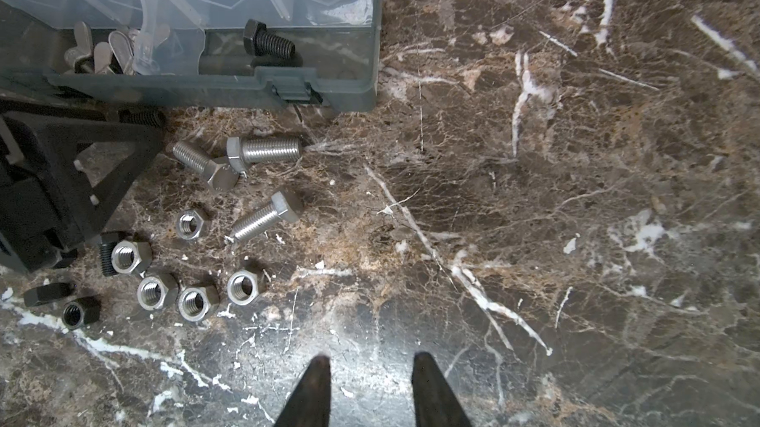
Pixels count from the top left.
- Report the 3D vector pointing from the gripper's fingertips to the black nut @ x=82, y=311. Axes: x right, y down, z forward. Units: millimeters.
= (-224, 23, 124)
